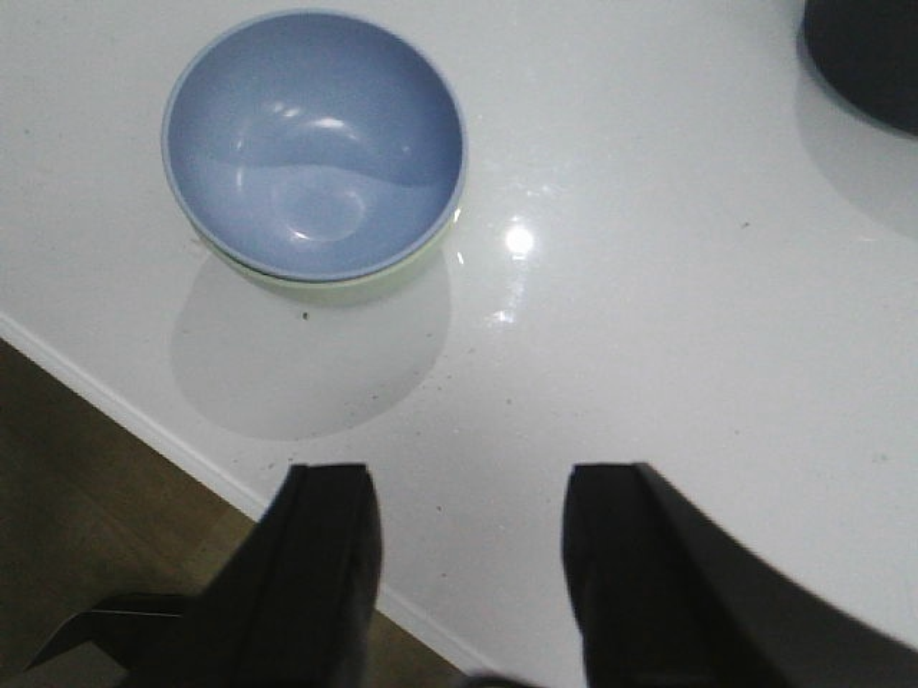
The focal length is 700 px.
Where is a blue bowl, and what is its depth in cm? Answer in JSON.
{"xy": [313, 139], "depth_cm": 37.4}
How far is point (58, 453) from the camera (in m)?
1.137
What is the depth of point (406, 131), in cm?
36.5
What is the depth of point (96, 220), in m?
0.387
